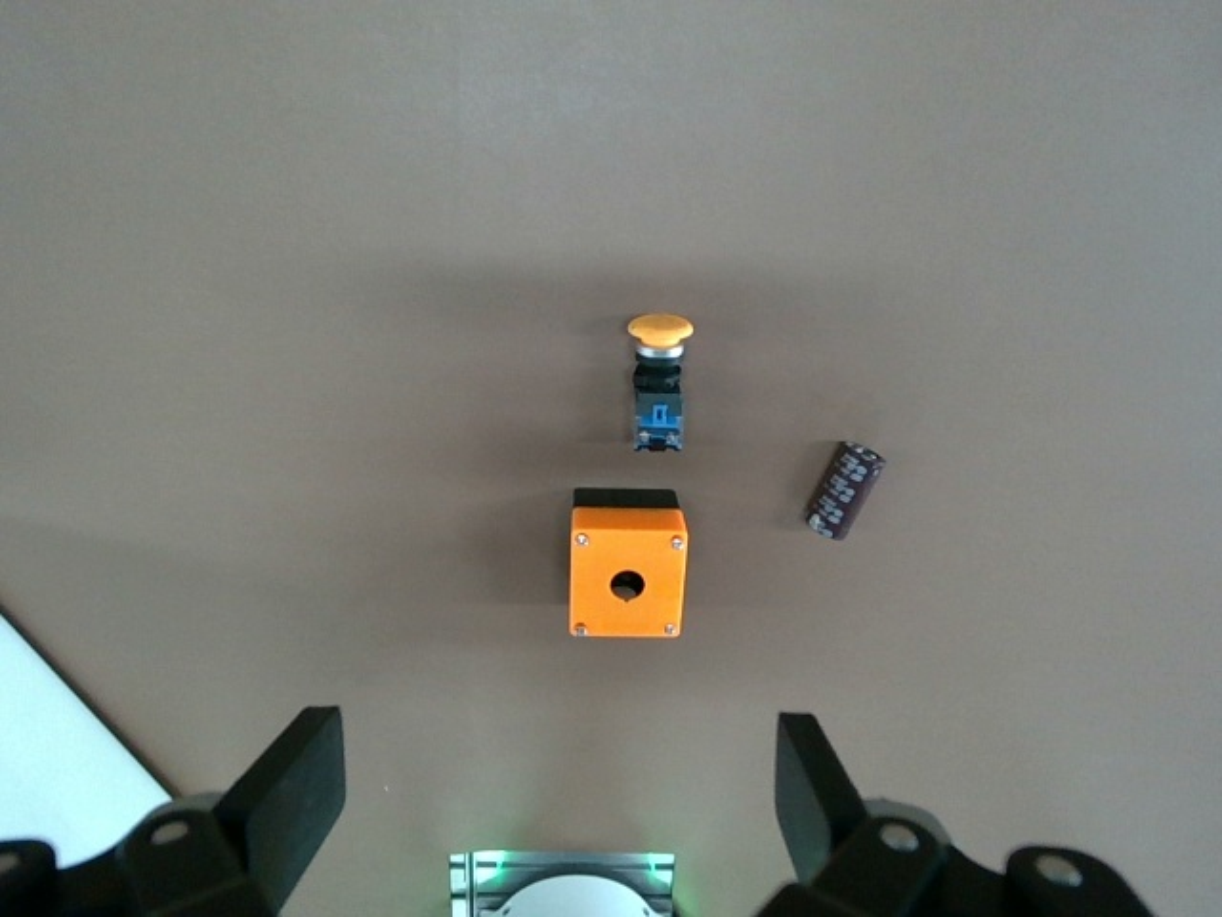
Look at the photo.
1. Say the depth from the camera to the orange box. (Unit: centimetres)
The camera is 45.0 centimeters from the orange box.
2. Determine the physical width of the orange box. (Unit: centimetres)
Something like 7.1 centimeters.
